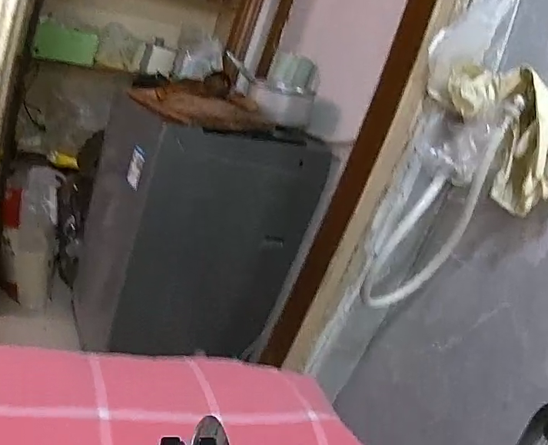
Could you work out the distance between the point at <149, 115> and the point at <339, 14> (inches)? 28.7 in
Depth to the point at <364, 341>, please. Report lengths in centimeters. 102.5 cm
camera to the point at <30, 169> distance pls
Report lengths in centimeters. 154.5 cm
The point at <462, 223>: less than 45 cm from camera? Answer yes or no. No
